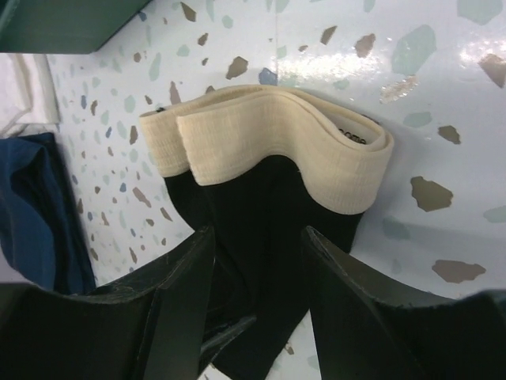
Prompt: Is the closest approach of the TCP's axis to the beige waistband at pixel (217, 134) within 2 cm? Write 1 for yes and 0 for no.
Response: 0

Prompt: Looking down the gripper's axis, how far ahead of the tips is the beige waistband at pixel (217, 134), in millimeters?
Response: 32 mm.

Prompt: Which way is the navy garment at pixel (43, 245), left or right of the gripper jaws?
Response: Left.

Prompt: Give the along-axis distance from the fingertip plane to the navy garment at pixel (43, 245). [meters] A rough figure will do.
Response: 0.13 m.

